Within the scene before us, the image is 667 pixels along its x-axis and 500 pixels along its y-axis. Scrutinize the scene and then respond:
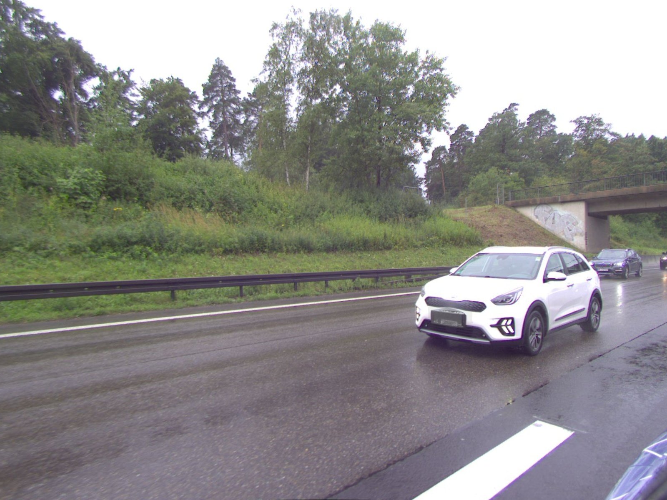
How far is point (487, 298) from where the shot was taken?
599 cm

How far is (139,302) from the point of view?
33.7ft

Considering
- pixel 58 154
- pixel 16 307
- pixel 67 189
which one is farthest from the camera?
pixel 58 154

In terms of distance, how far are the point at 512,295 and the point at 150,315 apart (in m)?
7.55

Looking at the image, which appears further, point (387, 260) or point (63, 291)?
point (387, 260)

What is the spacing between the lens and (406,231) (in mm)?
22060

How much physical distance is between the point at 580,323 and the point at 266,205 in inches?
555

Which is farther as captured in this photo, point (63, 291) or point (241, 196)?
point (241, 196)

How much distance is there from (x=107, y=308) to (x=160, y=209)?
5.86 m

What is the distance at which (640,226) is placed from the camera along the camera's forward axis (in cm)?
5807

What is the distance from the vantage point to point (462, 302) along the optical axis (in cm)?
623

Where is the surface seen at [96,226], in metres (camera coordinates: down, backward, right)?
(-0.76, -13.47, -7.83)

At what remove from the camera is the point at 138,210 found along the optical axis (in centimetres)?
1505

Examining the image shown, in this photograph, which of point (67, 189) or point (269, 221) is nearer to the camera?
point (67, 189)

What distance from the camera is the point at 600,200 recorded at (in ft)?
116

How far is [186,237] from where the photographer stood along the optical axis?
14437mm

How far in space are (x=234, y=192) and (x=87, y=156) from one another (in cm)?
637

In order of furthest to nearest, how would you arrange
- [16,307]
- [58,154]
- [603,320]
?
[58,154], [16,307], [603,320]

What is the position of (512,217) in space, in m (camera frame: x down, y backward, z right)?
(-2.72, -36.07, 15.49)

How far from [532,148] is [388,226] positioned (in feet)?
190

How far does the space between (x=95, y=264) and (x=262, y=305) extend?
4.78 m

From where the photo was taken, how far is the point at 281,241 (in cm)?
1649

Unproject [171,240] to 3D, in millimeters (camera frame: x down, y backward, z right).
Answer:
(-321, -13757, -5442)
